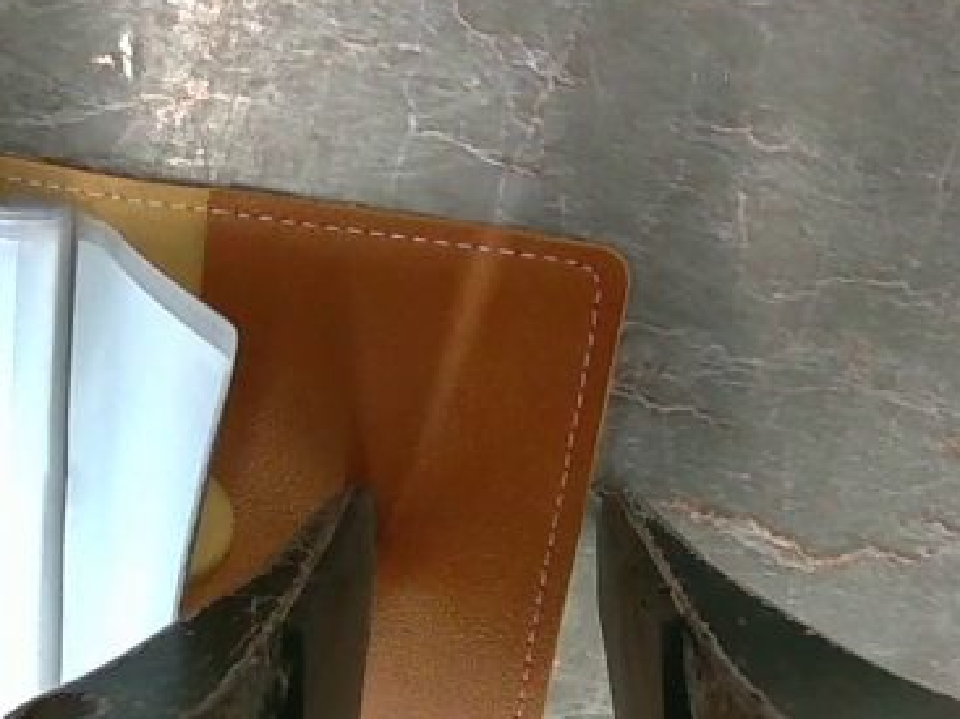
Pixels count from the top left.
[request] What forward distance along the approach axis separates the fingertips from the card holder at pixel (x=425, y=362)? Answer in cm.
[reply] 1.5 cm.
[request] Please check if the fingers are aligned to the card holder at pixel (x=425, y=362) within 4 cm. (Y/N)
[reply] Y.
